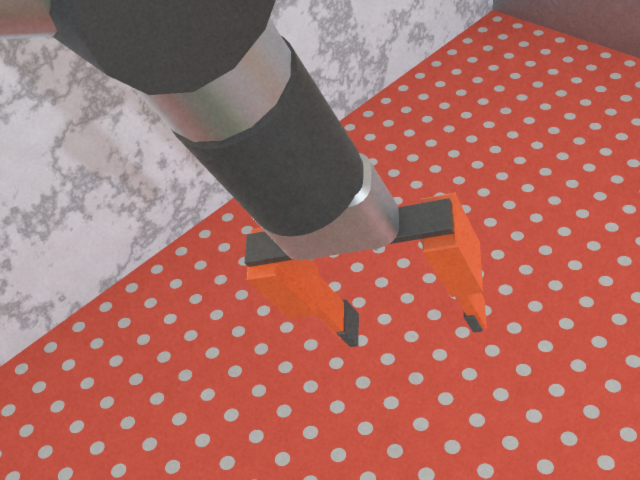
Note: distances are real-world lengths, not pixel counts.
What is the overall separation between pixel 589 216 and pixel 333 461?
15.80 inches

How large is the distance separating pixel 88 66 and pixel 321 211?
0.504 metres

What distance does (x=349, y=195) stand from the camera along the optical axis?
34.4cm

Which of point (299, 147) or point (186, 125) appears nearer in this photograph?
point (186, 125)

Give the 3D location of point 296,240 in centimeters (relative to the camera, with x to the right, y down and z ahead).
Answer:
(-1.1, 0.0, 38.1)

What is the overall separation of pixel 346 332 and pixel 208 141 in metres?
0.223

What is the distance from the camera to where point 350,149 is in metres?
0.341

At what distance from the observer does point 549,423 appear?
0.719m

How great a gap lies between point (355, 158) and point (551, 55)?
86.2 centimetres

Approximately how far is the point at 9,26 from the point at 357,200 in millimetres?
171

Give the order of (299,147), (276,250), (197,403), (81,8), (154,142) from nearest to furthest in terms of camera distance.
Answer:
(81,8)
(299,147)
(276,250)
(197,403)
(154,142)

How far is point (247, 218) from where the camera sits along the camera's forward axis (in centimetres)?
96.2

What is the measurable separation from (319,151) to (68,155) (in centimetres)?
53.8

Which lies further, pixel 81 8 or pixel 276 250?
pixel 276 250

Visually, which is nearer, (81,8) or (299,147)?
(81,8)

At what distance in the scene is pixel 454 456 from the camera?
0.708 meters

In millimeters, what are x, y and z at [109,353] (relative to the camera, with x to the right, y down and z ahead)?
(-219, 118, 841)

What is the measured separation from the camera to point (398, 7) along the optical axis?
1060mm

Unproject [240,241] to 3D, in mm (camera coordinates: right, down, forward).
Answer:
(-92, 2, 935)

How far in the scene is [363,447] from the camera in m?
0.725

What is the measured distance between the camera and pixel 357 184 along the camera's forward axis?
0.347 metres

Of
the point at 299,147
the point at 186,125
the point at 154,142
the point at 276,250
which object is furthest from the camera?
the point at 154,142

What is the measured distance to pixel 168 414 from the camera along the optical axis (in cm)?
77.7
